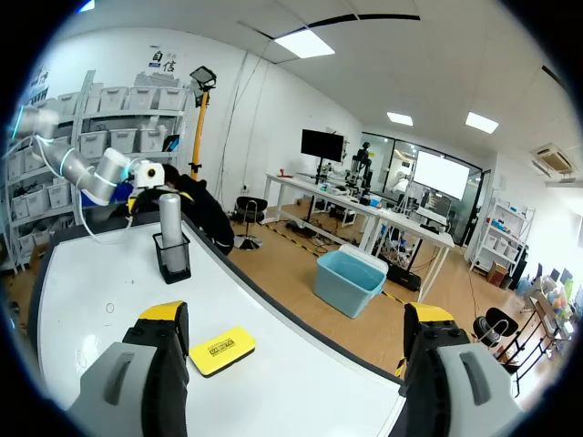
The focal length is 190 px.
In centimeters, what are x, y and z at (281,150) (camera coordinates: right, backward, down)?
(-27.7, -330.4, -130.7)

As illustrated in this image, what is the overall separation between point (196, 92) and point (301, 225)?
2.34m

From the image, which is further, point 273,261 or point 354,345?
point 273,261

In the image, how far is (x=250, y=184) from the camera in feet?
10.09

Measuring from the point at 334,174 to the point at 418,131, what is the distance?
304.1cm

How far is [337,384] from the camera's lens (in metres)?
0.23

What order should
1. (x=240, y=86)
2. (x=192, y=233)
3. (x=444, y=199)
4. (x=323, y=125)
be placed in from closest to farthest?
(x=192, y=233) → (x=444, y=199) → (x=240, y=86) → (x=323, y=125)

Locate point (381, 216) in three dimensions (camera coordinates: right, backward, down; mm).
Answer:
(766, -1618, -60)

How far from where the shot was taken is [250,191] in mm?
3133

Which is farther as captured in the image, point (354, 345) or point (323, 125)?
point (323, 125)

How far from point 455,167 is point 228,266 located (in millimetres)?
2092

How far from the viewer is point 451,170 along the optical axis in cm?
140.9

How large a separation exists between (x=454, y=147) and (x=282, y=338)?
591.3 cm

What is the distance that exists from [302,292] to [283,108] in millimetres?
2988

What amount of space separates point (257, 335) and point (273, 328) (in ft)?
0.12

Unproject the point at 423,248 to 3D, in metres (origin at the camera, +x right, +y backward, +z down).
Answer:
(2.472, -3.139, 0.492)

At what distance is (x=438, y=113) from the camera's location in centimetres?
248.0

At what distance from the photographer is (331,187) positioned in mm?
2051

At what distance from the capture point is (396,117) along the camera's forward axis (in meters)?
3.64

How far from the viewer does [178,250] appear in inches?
14.30

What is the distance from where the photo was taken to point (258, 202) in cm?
182.4

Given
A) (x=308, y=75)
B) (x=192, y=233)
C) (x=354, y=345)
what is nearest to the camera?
(x=192, y=233)

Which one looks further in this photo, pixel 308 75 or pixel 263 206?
pixel 308 75
